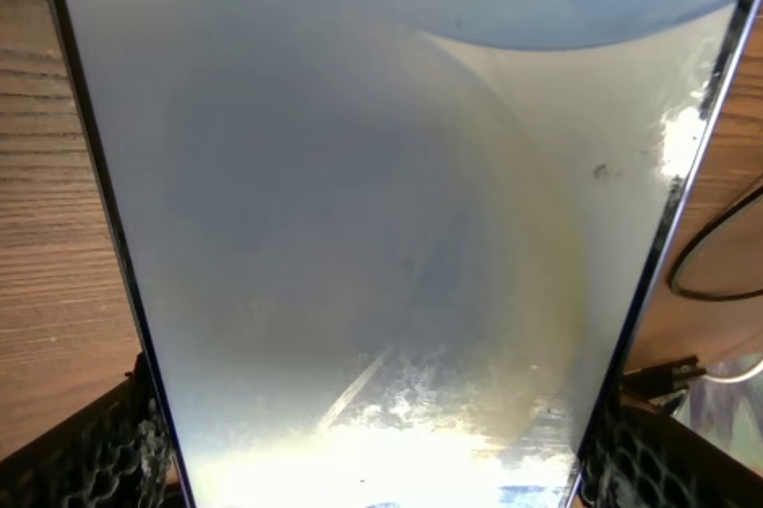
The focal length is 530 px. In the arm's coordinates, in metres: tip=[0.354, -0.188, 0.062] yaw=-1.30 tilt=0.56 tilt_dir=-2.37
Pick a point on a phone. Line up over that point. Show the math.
Phone: pixel (401, 103)
Spot straight below the gripper: (380, 403)
Offset right in the image ≈ 0.009 m
Offset up in the image ≈ 0.054 m
Image right, in the arm's axes = (cos(yaw), sin(yaw)) = (cos(-1.30), sin(-1.30)) = (0.267, -0.964)
Image up, in the arm's axes = (-sin(yaw), cos(yaw)) = (0.964, 0.267)
Move = offset right * image right + offset up * image up = 0.009 * (0.267, -0.964) + 0.054 * (0.964, 0.267) = (0.054, 0.006) m
New position = tip + move = (0.354, -0.188) + (0.054, 0.006) = (0.408, -0.182) m
Distance to move = sqrt(0.054^2 + 0.006^2) = 0.054 m
Already lined up (within 0.02 m)? 0.054 >= 0.02, so no
